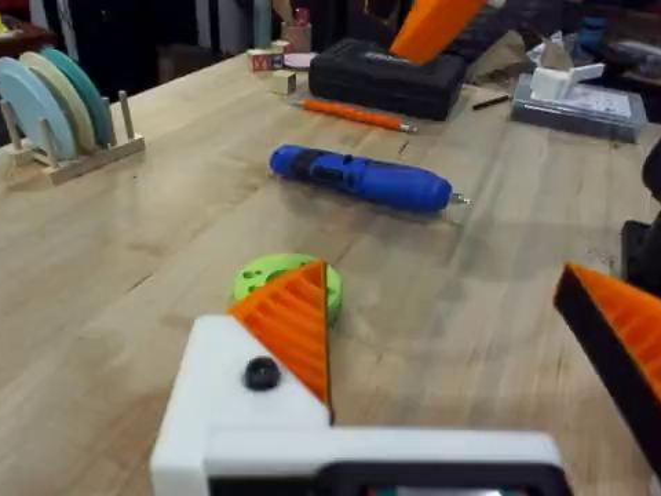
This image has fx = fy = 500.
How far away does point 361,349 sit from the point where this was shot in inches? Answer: 15.1 inches
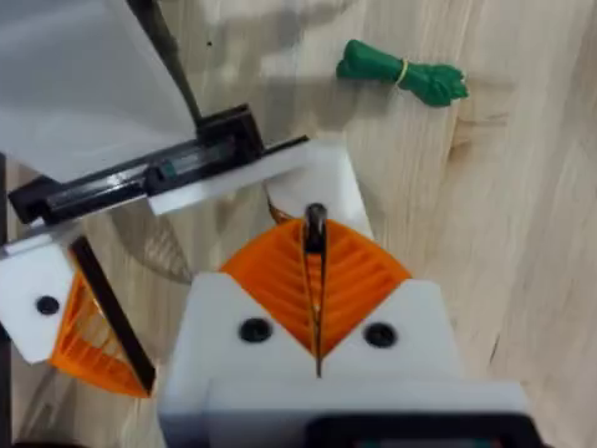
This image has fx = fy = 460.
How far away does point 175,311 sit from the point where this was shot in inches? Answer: 16.2 inches
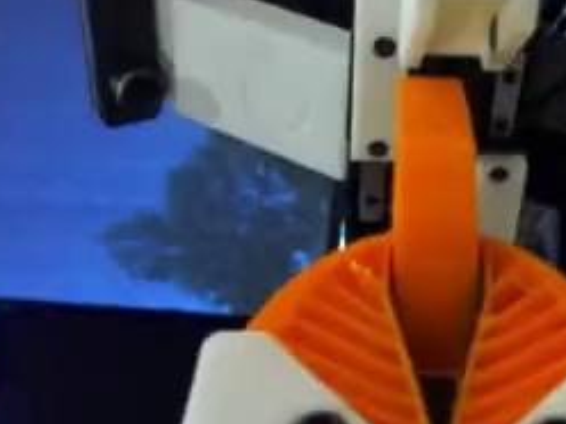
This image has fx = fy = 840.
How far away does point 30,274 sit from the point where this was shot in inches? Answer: 100.6 inches
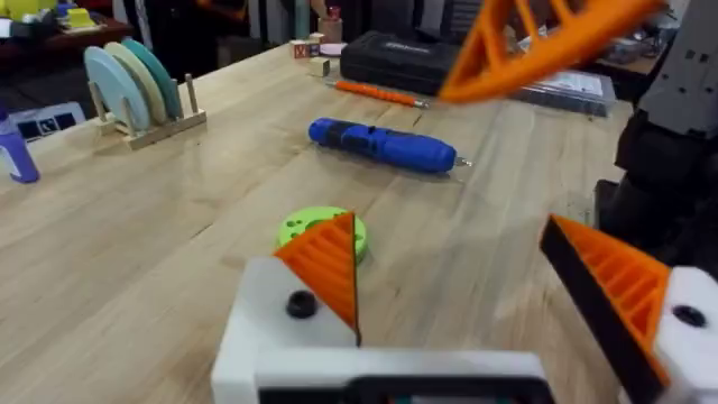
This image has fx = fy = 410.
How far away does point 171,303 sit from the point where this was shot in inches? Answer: 13.8 inches
